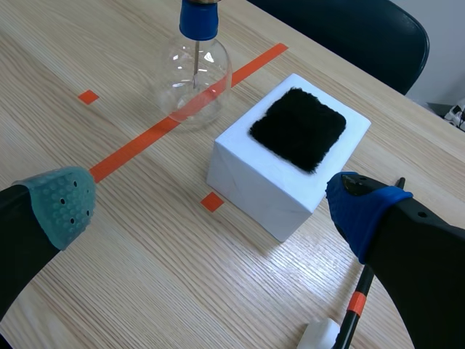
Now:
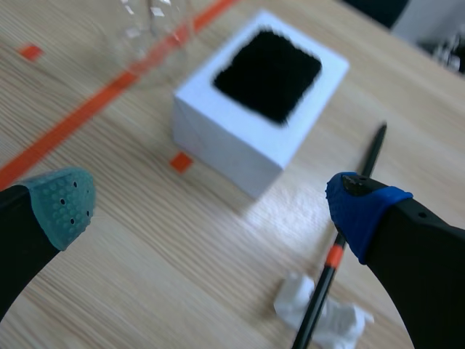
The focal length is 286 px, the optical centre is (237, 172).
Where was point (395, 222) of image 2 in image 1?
on the gripper
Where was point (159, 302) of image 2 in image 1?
[183, 337]
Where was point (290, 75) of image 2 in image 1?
[318, 129]
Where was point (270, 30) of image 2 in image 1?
[299, 88]
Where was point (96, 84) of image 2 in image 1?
[141, 127]
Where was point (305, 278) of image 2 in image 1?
[329, 320]
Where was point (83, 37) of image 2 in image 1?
[133, 87]
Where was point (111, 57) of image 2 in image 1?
[155, 104]
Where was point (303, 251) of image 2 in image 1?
[325, 297]
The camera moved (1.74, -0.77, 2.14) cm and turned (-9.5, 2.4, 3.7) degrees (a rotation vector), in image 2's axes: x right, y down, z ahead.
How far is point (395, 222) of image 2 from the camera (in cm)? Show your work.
Match in image 1: it moves with the camera, so can't triangulate
Depth: about 7.9 cm
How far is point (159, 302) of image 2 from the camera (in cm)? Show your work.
Match in image 1: (183, 337)
Lens distortion: small
Without the rotation = (183, 337) rotated by (9.5, -2.4, -3.7) degrees = (184, 283)
Parallax in x = 184 - 159 = 25 px
Pixels from centre = 184 - 237 = -53 px
Depth = (focal length * move right - pixels from centre * move ahead) / parallax = (286 * 1.74 - (-53) * 2.14) / 25 = (497.64 - (-113.42)) / 25 = 611.06 / 25 = 24.4 cm
